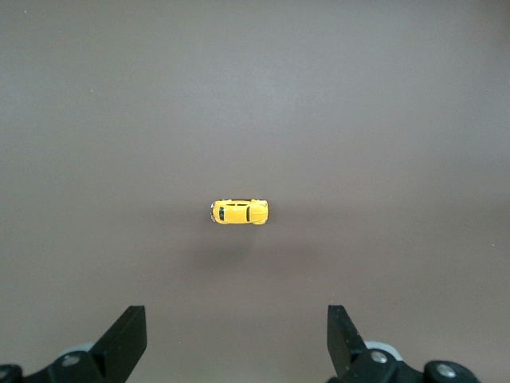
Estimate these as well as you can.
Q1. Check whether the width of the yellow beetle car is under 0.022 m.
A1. No.

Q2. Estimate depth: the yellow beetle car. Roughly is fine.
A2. 0.57 m.

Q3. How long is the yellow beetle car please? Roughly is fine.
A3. 0.11 m.

